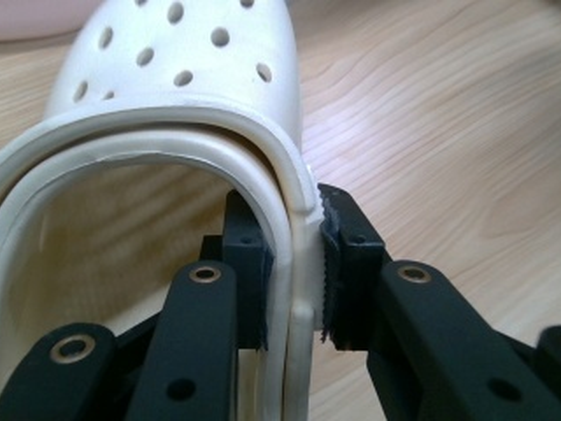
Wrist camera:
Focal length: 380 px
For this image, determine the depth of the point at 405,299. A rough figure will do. 7cm
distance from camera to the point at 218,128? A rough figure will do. 9cm
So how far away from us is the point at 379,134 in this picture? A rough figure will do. 22cm
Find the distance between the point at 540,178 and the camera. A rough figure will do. 24cm
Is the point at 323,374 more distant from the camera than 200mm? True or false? False
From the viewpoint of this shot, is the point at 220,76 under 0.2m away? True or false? True
